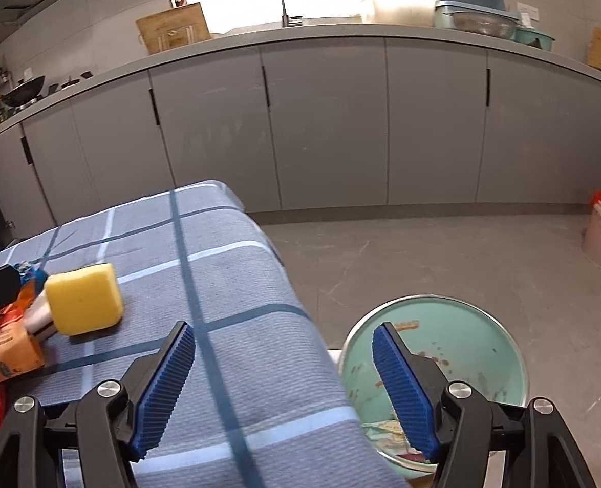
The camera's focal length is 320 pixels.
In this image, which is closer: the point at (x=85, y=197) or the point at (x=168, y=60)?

point at (x=168, y=60)

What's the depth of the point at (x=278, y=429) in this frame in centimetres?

15.9

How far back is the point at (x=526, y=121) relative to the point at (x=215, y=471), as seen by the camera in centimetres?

83.9

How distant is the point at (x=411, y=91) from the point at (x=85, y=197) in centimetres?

147.6

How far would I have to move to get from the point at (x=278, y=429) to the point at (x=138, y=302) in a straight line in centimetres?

18.3

